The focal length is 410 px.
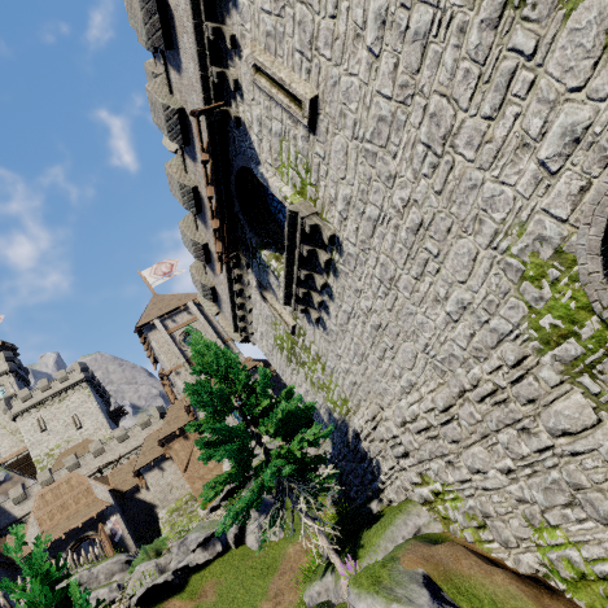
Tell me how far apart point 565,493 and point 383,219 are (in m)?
6.20

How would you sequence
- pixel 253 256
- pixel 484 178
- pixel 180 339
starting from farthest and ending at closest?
pixel 180 339
pixel 253 256
pixel 484 178

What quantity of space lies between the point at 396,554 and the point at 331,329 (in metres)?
6.57

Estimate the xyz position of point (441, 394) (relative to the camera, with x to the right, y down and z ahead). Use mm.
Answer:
(3197, 2127, 9446)

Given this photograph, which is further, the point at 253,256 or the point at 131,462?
the point at 131,462

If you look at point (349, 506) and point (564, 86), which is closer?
point (564, 86)

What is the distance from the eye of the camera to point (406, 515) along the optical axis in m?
11.5

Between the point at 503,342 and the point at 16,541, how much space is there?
805cm

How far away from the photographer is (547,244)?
605 centimetres

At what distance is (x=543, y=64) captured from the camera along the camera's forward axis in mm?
5143

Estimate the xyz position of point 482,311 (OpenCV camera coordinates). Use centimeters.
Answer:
(333, 16, 764)

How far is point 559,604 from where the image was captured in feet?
24.0

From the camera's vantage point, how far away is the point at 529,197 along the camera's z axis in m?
5.98

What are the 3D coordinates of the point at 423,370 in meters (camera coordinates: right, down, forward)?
(2.94, 1.65, 10.06)

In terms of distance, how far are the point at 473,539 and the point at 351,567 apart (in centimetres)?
306

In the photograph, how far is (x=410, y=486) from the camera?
39.0 feet

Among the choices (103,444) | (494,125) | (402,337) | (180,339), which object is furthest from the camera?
(103,444)

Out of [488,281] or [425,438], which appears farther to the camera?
[425,438]

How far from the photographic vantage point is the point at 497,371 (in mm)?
7868

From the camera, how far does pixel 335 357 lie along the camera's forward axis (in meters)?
14.0

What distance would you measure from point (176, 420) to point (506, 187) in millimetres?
34367

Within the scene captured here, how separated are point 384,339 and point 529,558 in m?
5.71

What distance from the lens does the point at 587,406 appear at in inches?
258
